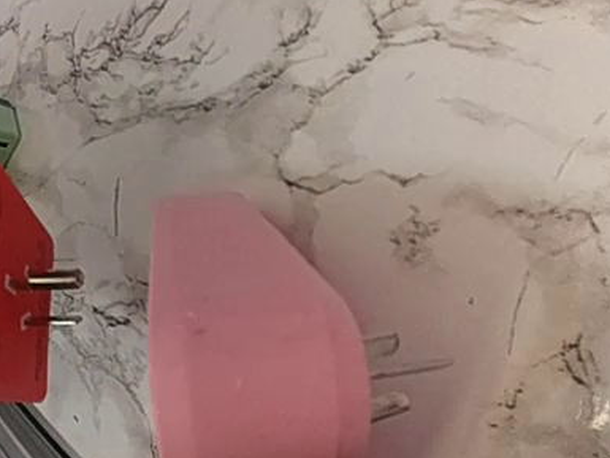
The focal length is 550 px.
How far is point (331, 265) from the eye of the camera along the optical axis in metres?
0.176

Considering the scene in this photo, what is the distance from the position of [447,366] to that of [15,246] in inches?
4.94

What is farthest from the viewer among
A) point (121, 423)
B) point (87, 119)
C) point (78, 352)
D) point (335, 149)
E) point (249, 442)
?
point (87, 119)

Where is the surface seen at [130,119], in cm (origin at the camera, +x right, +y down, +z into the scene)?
(-8.5, -5.4, 25.7)

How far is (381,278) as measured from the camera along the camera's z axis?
165 mm

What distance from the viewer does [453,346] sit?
5.83 inches

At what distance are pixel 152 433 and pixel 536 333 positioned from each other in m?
0.153

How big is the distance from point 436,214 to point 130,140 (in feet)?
0.523

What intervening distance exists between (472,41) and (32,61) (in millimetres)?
317

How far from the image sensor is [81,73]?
297 mm

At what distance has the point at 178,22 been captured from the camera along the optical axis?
25.0 centimetres

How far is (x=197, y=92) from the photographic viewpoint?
231 mm

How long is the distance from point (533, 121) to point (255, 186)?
0.333 feet

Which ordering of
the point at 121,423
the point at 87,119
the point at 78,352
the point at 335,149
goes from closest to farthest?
the point at 335,149, the point at 121,423, the point at 78,352, the point at 87,119

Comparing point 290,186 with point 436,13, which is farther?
point 290,186

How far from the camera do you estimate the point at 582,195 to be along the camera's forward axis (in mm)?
135

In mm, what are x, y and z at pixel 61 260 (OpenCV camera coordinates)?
(-130, 17, 271)

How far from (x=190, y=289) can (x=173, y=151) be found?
0.512 feet

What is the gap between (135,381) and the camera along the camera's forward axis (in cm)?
21.9

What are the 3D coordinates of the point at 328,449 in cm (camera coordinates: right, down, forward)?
(0.4, 3.2, 7.5)

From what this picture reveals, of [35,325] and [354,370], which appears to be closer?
[354,370]

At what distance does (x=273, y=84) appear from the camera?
8.11 inches
